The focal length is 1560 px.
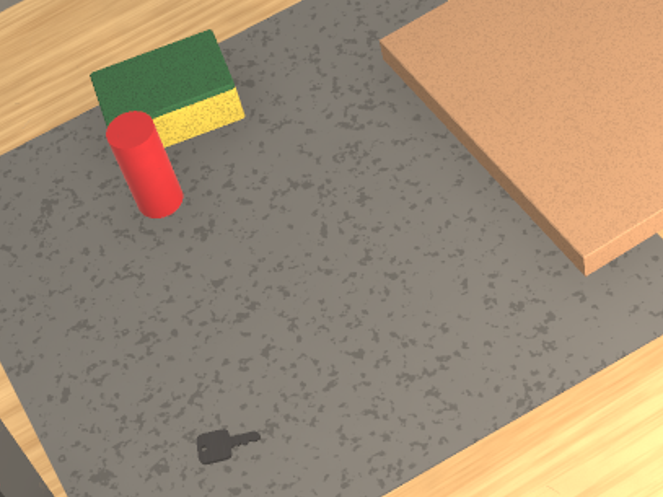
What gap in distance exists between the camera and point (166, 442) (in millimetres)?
1004

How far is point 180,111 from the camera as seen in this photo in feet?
3.725

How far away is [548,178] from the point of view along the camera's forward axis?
1049mm

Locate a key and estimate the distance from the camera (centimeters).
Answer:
(222, 445), 99.1 centimeters

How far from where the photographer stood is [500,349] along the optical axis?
1.000m

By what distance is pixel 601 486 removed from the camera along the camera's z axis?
931 mm

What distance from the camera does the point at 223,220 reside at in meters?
1.107

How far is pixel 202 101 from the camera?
1.136m
